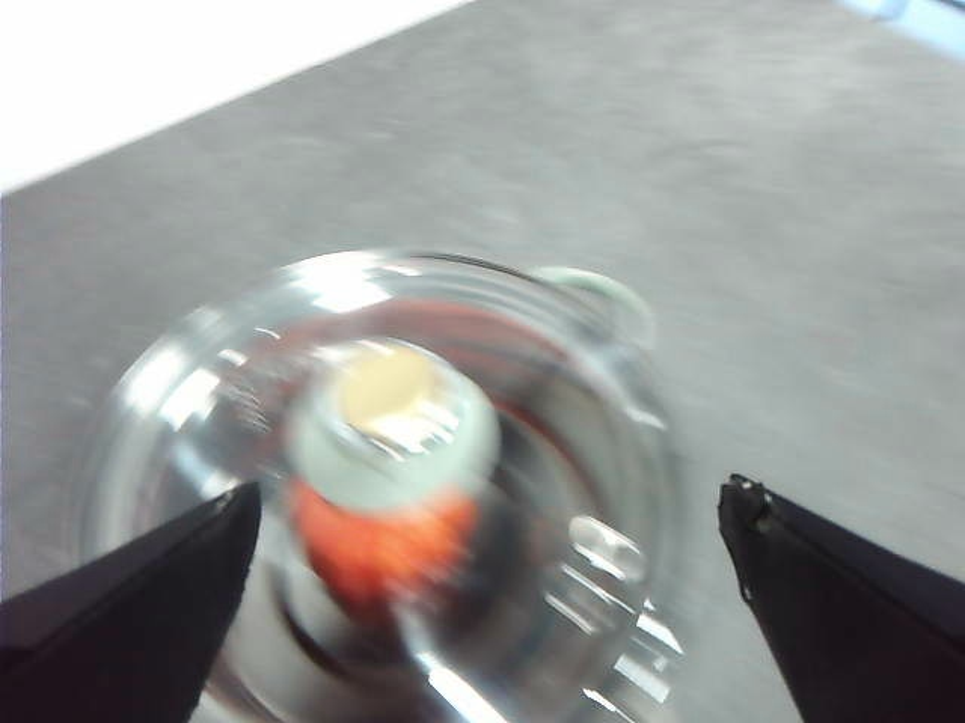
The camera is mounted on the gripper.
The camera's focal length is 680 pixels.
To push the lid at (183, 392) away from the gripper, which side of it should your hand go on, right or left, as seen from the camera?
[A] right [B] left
[A] right
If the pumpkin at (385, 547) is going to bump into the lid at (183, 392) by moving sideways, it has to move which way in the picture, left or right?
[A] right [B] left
[B] left
